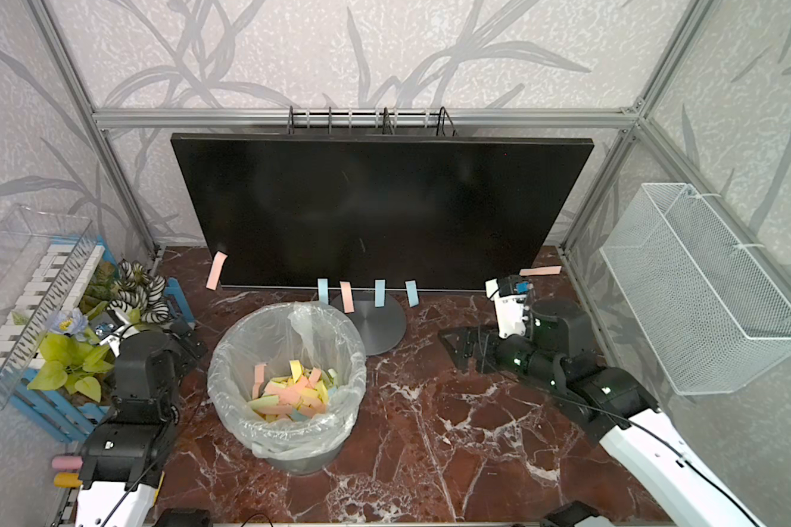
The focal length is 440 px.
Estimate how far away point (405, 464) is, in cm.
85.8
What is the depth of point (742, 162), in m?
0.746
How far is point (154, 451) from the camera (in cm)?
48.3
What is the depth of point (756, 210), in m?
0.726
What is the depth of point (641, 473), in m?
0.479
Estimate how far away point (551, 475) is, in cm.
84.4
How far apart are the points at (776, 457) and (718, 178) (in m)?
0.474
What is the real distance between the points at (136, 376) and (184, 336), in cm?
16.0
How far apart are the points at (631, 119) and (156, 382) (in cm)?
107.4
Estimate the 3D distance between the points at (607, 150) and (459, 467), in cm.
81.1
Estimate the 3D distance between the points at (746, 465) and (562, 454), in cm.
27.9
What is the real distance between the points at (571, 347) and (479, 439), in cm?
42.6
